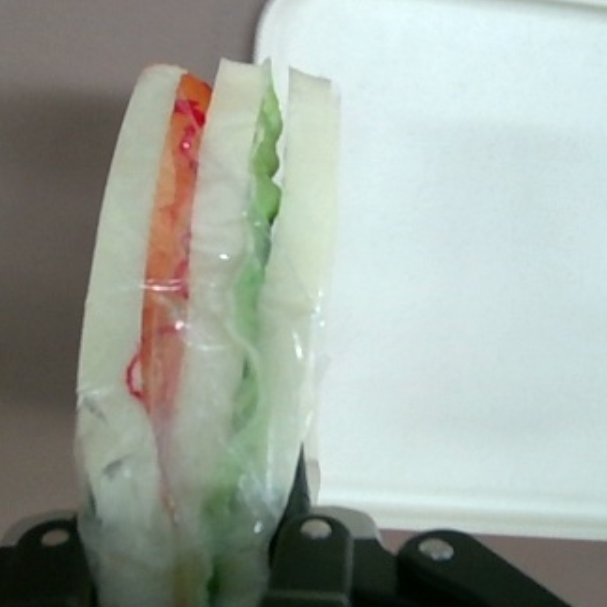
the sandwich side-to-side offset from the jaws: 3 mm left
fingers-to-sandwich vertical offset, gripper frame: 40 mm up
